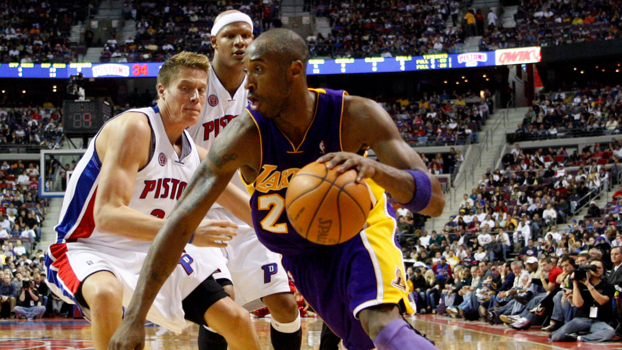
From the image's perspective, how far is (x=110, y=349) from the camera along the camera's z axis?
2.54 m

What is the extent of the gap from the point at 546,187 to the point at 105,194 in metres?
16.6

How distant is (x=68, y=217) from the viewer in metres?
3.63

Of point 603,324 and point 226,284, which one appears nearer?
point 226,284

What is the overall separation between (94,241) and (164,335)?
22.3ft

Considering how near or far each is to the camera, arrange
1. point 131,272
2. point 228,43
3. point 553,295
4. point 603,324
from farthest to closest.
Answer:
point 553,295
point 603,324
point 228,43
point 131,272

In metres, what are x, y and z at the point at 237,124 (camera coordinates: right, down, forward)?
(-0.32, -0.22, 2.88)

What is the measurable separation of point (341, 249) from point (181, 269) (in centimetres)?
112

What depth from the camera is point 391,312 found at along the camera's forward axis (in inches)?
106

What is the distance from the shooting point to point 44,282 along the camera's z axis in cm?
1499

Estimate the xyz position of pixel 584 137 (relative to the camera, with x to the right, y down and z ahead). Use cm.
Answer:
(912, -126, 2236)

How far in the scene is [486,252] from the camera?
1495 centimetres

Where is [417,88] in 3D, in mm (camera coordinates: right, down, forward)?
(4793, -3895, 30203)

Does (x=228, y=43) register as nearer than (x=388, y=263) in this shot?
No

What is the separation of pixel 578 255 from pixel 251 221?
6661mm

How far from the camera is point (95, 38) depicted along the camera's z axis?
31.0 meters

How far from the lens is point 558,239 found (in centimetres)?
1430

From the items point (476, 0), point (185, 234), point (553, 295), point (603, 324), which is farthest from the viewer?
point (476, 0)

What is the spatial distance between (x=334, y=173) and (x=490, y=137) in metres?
23.9

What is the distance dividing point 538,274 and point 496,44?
59.0 feet

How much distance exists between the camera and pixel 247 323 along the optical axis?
142 inches

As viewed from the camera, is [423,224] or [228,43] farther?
[423,224]

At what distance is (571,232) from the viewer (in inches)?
552
